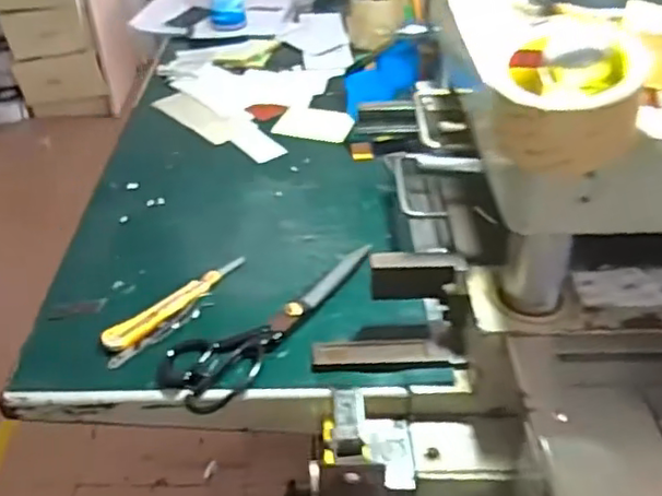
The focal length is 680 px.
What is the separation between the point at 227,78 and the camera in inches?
40.22

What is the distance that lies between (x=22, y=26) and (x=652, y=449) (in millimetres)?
2631

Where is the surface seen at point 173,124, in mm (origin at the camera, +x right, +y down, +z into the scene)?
(-220, -173, 931)

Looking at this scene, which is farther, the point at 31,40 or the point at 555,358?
the point at 31,40

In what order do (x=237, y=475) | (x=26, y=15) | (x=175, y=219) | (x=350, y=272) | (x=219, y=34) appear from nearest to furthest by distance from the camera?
1. (x=350, y=272)
2. (x=175, y=219)
3. (x=219, y=34)
4. (x=237, y=475)
5. (x=26, y=15)

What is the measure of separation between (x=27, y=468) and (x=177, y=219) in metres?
1.083

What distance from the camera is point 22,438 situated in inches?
62.42

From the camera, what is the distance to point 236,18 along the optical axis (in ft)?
3.865

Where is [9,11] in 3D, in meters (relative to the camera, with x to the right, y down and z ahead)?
(-1.198, -0.881, 2.446)

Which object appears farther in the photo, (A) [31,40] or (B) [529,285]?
(A) [31,40]

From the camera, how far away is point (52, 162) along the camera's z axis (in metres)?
2.468

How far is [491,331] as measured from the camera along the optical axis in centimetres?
53.9

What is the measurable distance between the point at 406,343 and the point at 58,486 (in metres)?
1.233

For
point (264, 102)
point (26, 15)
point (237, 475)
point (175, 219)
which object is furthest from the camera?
point (26, 15)

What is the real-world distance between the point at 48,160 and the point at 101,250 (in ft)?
6.402

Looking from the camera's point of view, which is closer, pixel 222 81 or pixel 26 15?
pixel 222 81

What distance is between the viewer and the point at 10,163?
2481 mm

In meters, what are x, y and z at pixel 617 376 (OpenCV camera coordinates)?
(0.205, 0.091, 0.503)

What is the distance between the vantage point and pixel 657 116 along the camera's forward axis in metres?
0.465

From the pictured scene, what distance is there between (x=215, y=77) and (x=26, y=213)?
1561mm

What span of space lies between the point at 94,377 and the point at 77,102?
229.5cm

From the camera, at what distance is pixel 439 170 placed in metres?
0.572

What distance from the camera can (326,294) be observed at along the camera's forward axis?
0.660 meters
